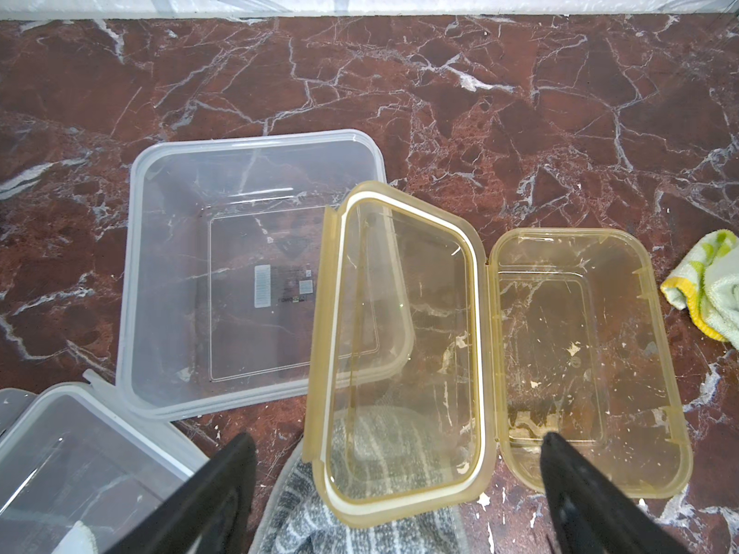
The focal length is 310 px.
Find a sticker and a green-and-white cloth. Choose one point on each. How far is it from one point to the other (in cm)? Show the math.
Sticker: at (262, 270), depth ≈ 27.2 cm
Green-and-white cloth: at (727, 268), depth ≈ 28.3 cm
Gap in the image plane ≈ 42.0 cm
Depth gap = 28.3 - 27.2 = 1.1 cm
Distance = √(gap in the image plane² + depth gap²) = √(42.0² + 1.1²) = 42.0 cm
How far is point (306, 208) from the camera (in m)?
0.29
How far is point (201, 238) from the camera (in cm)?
27.4
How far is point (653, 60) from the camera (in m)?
0.41
